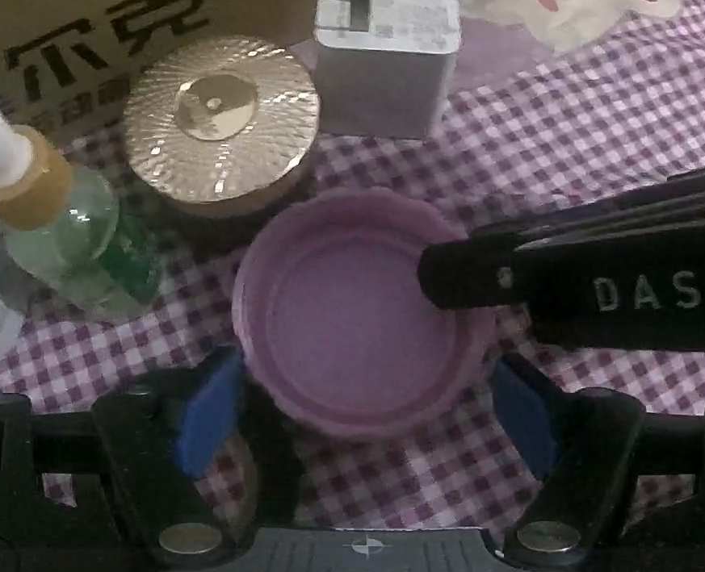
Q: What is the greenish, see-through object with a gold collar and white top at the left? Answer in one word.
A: Bottle
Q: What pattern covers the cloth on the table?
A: The cloth has a purple and white checked pattern.
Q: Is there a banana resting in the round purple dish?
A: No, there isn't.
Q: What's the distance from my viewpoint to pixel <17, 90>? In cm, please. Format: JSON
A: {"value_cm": 16.1}
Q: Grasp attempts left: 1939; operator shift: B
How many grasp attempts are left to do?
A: There are 1939 grasp attempts left.
